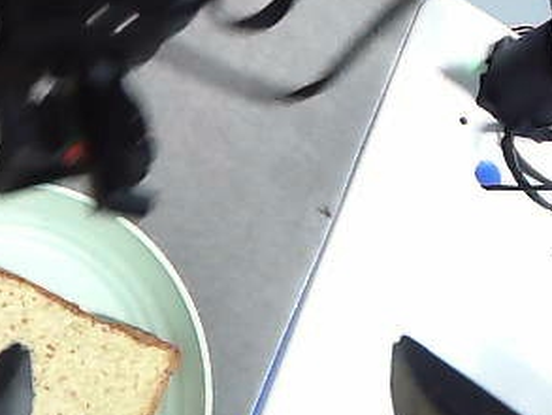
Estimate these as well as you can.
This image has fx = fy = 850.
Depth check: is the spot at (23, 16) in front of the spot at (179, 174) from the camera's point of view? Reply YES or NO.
YES
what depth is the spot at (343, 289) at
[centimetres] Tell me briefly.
It's roughly 49.6 cm from the lens.
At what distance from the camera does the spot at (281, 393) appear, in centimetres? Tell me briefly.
Close to 46.6 cm.
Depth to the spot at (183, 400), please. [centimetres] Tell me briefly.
The depth is 42.8 cm.
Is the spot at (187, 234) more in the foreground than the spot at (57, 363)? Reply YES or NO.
NO
